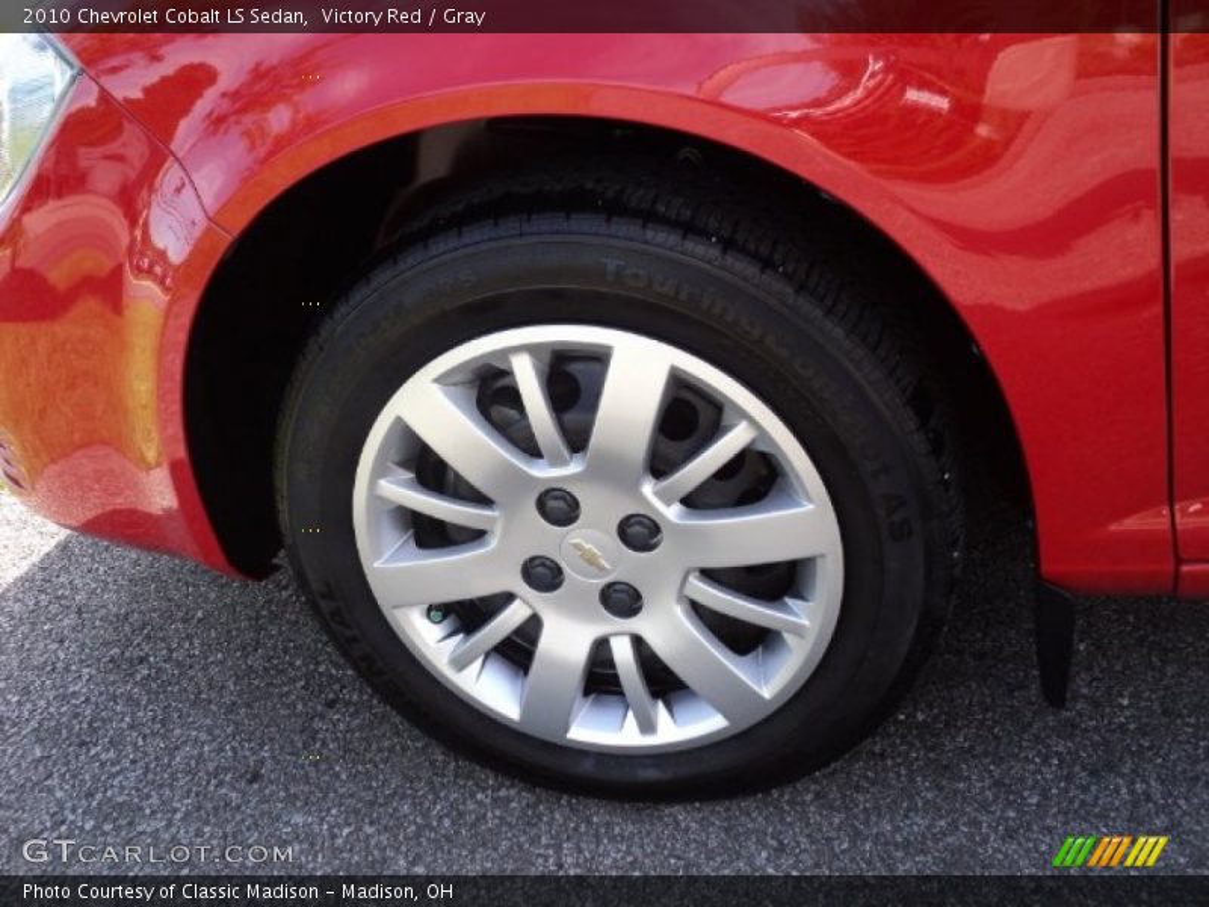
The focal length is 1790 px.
The breadth of the spoke of wheel cover @ <754, 534> is about 0.05 m.
From where the picture was taken, the wheel cover @ <597, 557> is about 1.56 m away.
Measured across, the wheel cover @ <597, 557> comes to 0.44 m.
The real width of the tire is roughly 0.58 m.
The true length of the spoke of wheel cover @ <754, 534>, not its pixel size, is 0.12 m.
